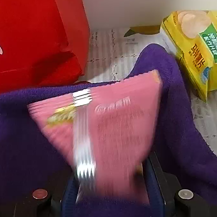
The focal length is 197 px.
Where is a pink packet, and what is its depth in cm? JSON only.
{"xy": [106, 119], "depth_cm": 9.4}
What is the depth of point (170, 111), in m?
0.164
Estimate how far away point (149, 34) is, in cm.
26.7
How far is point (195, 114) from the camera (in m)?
0.196
